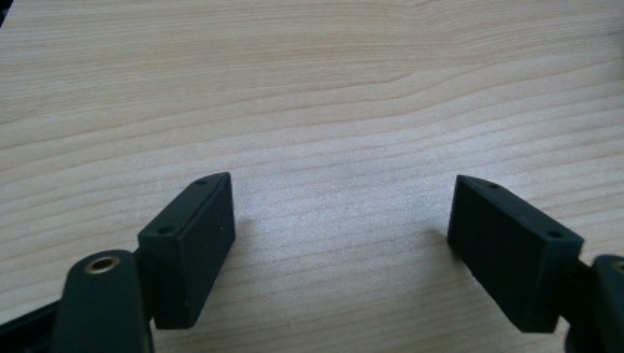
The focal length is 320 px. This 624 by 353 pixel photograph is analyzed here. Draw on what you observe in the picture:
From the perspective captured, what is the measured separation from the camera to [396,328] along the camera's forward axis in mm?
95

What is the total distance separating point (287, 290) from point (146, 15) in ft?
0.51

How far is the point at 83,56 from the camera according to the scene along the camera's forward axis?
0.15 m

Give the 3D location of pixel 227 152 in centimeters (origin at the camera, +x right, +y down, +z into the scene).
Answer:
(-3.3, -1.0, 12.5)

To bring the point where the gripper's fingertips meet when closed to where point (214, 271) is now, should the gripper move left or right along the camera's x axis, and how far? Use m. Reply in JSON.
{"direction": "left", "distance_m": 0.033}

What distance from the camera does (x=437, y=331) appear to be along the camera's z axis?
95mm

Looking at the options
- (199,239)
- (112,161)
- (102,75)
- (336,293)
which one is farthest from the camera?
(102,75)

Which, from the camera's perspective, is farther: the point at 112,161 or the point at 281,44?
the point at 281,44

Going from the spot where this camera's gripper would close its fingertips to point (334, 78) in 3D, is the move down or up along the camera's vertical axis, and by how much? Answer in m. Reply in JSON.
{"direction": "up", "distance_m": 0.051}

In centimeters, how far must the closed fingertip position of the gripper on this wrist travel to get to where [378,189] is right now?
1.6

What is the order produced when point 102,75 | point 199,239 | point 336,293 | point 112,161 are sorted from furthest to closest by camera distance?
point 102,75 > point 112,161 > point 336,293 > point 199,239

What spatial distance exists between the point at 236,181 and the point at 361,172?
4.7 cm

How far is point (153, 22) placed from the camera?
160 millimetres

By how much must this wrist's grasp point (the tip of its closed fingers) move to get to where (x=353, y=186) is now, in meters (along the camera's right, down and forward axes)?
(0.006, -0.004, 0.005)

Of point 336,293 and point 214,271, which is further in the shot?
point 336,293

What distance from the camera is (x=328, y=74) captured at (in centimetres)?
14.4

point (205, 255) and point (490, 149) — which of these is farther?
point (490, 149)

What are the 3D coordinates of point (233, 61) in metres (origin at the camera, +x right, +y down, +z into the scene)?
(-0.037, -0.054, 0.148)

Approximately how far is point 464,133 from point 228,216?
99 mm

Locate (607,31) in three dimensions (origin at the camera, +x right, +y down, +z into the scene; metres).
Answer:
(0.148, -0.073, 0.159)

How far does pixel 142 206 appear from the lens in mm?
114

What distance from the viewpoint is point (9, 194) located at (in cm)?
11.5

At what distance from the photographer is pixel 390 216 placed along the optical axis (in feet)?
0.37

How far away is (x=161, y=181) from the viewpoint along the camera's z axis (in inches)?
4.66

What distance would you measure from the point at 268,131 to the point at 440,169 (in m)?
0.07

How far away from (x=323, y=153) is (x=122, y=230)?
7.6 centimetres
